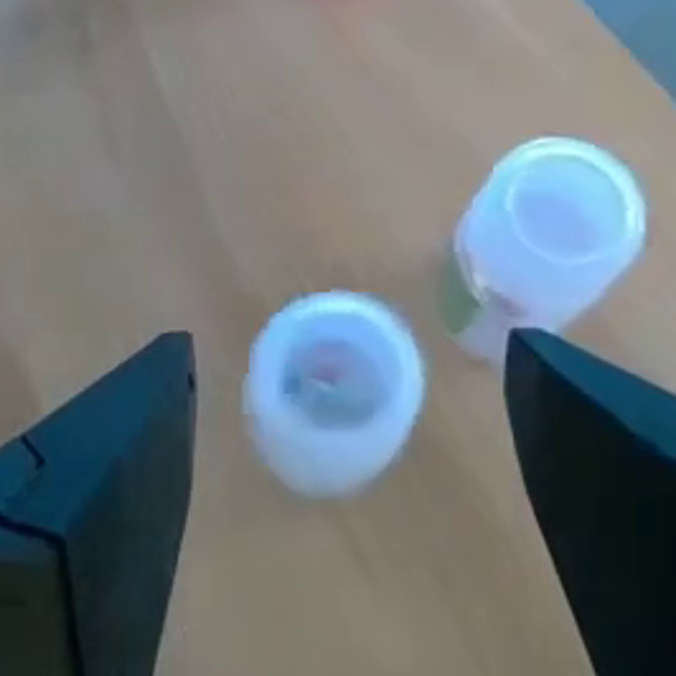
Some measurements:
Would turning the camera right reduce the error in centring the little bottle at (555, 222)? yes
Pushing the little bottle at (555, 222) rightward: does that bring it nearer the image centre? no
